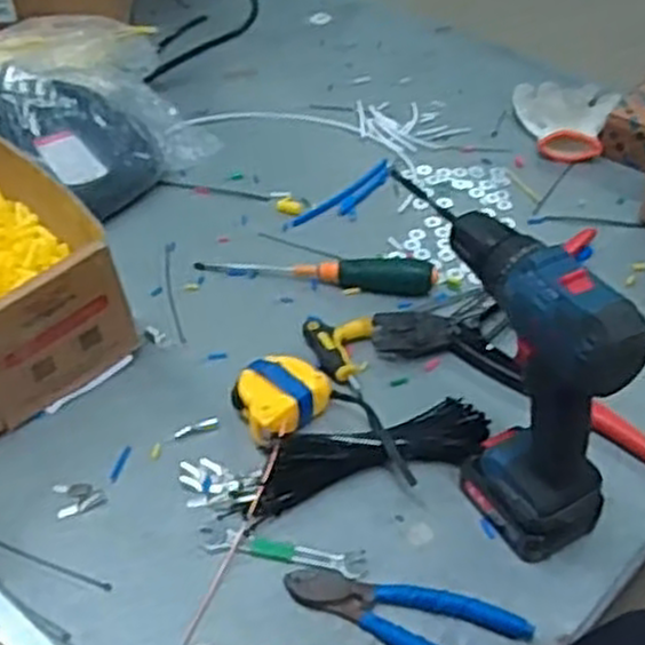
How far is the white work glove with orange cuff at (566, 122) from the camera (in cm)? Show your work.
Edges: (511, 99), (621, 99)
Real size parallel to the image plane ≈ 13.0 cm
Apparent size = 621 - 511 = 110 px
Focal length ≈ 880 px
Distance = focal length · real size / apparent size = 880 · 13.0 / 110 = 104.0 cm
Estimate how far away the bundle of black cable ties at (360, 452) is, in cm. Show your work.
Edges: (260, 483), (488, 419)
Real size parallel to the image plane ≈ 17.7 cm
Apparent size = √((488 - 260)² + (483 - 419)²) = 237 px
Distance = focal length · real size / apparent size = 880 · 17.7 / 237 = 65.7 cm
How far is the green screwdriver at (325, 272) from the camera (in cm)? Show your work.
Edges: (200, 270), (437, 272)
Real size parallel to the image plane ≈ 22.3 cm
Apparent size = √((437 - 200)² + (272 - 270)²) = 237 px
Distance = focal length · real size / apparent size = 880 · 22.3 / 237 = 82.8 cm
